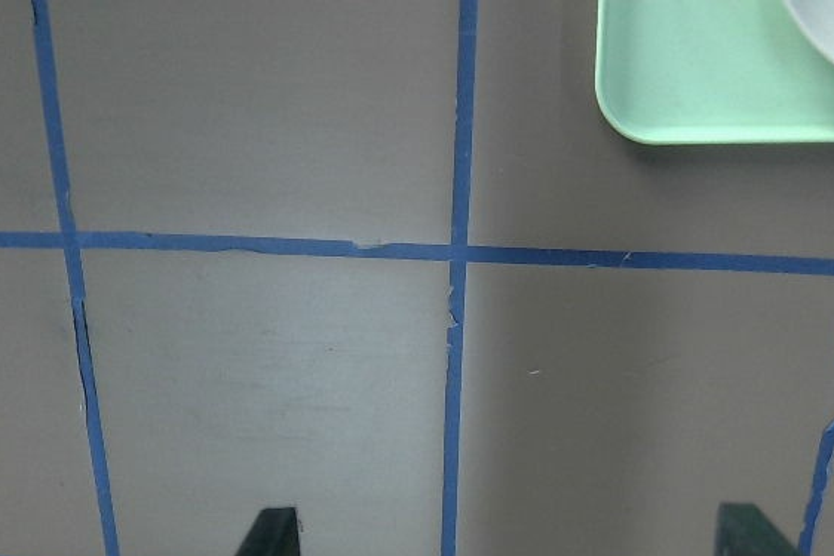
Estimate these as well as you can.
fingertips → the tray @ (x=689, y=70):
311 mm
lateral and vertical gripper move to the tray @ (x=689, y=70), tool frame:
109 mm to the right and 144 mm up
